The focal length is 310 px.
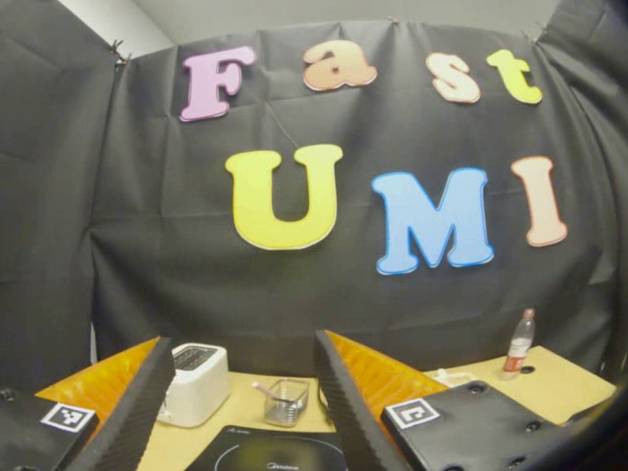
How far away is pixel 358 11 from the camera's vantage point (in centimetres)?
187.6

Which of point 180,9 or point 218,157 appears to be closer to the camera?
point 218,157

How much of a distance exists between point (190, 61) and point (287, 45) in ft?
1.37

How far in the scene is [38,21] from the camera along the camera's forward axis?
443mm

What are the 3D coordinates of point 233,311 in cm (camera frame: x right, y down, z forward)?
(-22.7, 25.8, 83.9)

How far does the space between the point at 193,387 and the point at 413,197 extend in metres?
0.77

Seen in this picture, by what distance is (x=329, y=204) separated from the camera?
84.2cm

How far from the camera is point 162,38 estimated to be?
2.01m

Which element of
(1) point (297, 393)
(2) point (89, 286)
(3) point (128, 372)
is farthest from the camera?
(2) point (89, 286)

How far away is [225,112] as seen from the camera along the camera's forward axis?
91.4cm

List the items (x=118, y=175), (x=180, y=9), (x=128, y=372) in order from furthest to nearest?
(x=180, y=9), (x=118, y=175), (x=128, y=372)

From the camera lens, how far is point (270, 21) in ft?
6.78

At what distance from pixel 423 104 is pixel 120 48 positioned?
4.986 feet

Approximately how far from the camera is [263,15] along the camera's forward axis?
1987 mm

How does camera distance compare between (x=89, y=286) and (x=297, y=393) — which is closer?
(x=297, y=393)

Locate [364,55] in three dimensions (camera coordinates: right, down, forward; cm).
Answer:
(23.5, -72.9, 91.7)

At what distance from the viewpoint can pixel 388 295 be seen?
826 millimetres

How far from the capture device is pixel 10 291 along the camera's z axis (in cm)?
46.9

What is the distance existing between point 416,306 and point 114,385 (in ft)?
2.75

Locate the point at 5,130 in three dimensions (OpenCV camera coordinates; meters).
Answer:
(-0.850, -0.325, 0.451)

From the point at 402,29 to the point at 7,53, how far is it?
1.49 metres

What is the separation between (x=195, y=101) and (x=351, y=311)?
95.9 cm

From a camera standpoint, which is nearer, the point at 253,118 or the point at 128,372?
the point at 128,372
